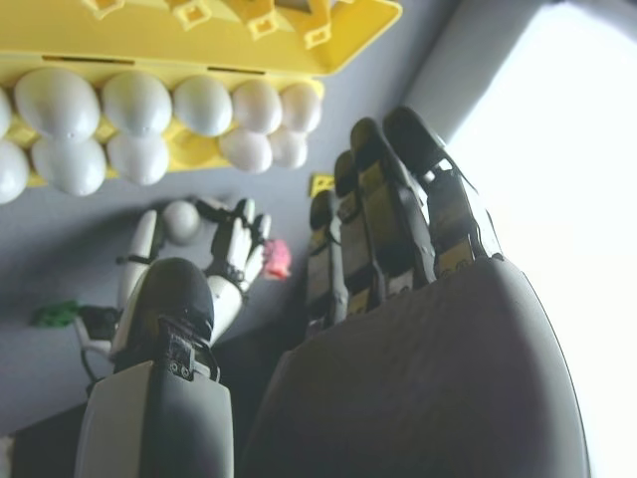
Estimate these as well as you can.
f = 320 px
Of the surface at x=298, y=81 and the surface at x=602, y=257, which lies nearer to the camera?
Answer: The surface at x=298, y=81 is closer.
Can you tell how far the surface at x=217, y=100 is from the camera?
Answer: Close to 22.6 cm.
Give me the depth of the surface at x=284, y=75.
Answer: The surface at x=284, y=75 sits about 26.1 cm away.
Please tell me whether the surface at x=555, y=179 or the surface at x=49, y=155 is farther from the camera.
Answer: The more distant is the surface at x=555, y=179.
